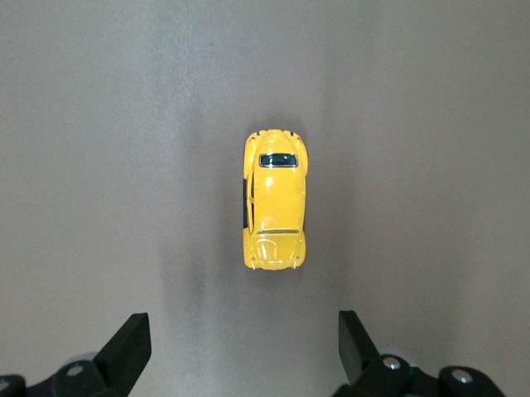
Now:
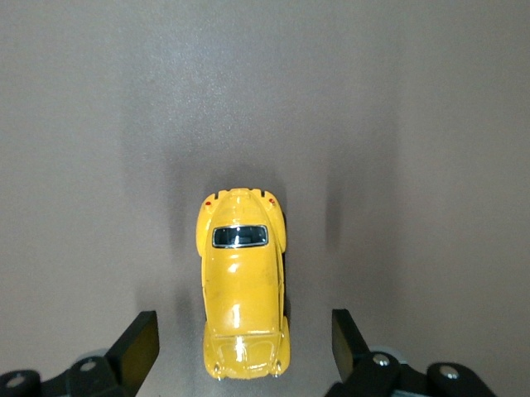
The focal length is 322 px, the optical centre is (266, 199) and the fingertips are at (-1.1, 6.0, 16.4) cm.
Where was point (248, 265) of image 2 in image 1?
[283, 179]
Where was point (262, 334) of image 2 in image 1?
[288, 232]
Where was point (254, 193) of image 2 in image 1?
[286, 133]
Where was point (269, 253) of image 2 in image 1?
[298, 172]
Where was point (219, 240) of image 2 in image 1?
[264, 162]
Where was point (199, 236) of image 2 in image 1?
[246, 162]
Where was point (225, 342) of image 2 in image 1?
[262, 238]
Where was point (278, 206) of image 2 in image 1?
[303, 144]
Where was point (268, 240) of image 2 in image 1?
[298, 163]
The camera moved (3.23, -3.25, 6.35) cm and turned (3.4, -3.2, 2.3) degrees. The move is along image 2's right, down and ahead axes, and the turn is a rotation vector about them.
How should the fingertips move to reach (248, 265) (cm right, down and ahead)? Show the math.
In image 1: (283, 179)
Lens distortion: small
Corrected for the turn = (283, 179) rotated by (-3.4, 3.2, -2.3) degrees = (301, 197)
Parallax in y = 197 - 265 = -68 px
Pixels from centre = 197 - 199 = -2 px
Depth = (focal length * move down - pixels from centre * move ahead) / parallax = (322 * (-3.25) - (-2) * 6.35) / (-68) = (-1046.5 - (-12.7)) / (-68) = -1033.8 / (-68) = 15.2 cm
Right of the camera = (x - centre x) * depth / focal length = (248 - 266) * 15.2 / 322 = -0.8 cm
Down from the camera = (y - centre y) * depth / focal length = (265 - 199) * 15.2 / 322 = 3.1 cm
From the fingertips = (right, down, depth) - fingertips = (-0.8, 3.1, 15.2) - (-1.1, 6.0, 16.4) = (0.3, -2.9, -1.2) cm
Is that point where the fingertips would close? no
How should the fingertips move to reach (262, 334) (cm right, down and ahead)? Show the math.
In image 1: (288, 232)
Lens distortion: small
Corrected for the turn = (288, 232) rotated by (-3.4, 3.2, -2.3) degrees = (308, 250)
Parallax in y = 250 - 334 = -84 px
Pixels from centre = 250 - 199 = 51 px
Depth = (focal length * move down - pixels from centre * move ahead) / parallax = (322 * (-3.25) - 51 * 6.35) / (-84) = (-1046.5 - 323.85) / (-84) = -1370.35 / (-84) = 16.3 cm
Right of the camera = (x - centre x) * depth / focal length = (262 - 266) * 16.3 / 322 = -0.2 cm
Down from the camera = (y - centre y) * depth / focal length = (334 - 199) * 16.3 / 322 = 6.8 cm
From the fingertips = (right, down, depth) - fingertips = (-0.2, 6.8, 16.3) - (-1.1, 6.0, 16.4) = (0.9, 0.8, -0.1) cm
Is that point where the fingertips would close? yes
